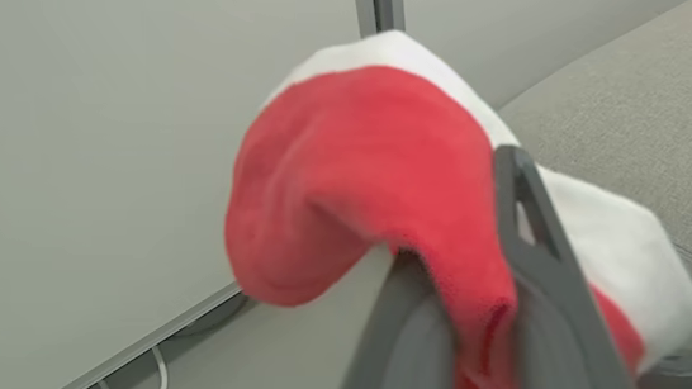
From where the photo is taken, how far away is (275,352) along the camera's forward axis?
84.3cm

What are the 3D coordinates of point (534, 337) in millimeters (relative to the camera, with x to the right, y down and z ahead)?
(20, 15, 65)

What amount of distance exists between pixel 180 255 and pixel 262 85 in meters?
0.215

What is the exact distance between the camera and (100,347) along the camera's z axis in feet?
2.526

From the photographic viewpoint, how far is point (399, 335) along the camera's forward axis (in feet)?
0.228

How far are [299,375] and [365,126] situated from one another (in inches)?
29.75

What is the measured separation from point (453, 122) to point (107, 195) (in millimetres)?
645

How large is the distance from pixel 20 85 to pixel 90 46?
0.209 ft

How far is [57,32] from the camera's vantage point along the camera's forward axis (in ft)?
1.933

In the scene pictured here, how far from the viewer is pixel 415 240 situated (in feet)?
0.251

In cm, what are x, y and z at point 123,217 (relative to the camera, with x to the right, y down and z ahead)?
(-22.0, 2.1, 71.1)

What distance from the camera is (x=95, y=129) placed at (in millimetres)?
650

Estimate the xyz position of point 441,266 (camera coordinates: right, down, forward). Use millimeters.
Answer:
(11, 8, 73)

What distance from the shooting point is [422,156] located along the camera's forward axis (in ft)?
0.281

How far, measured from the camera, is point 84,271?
714mm

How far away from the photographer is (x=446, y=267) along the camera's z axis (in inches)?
2.86
